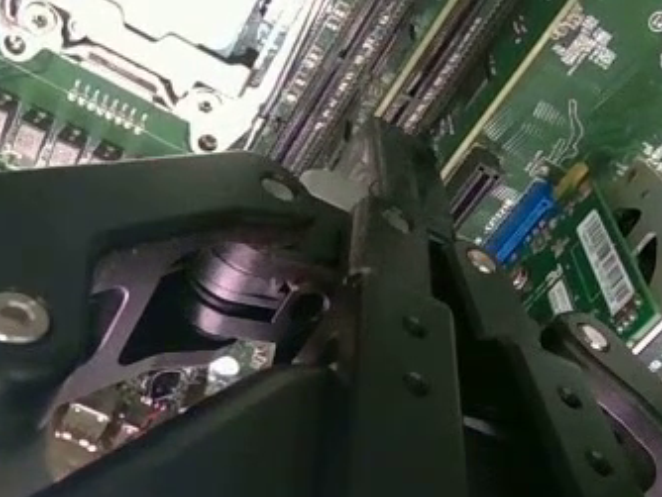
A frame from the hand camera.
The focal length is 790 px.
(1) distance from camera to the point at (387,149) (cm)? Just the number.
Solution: 15.5
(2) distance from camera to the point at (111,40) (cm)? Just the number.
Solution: 19.6
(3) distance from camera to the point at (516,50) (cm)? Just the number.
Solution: 17.2
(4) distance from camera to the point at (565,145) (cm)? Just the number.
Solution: 21.0
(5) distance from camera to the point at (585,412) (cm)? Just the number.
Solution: 9.7
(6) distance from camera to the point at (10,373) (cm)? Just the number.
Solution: 6.8
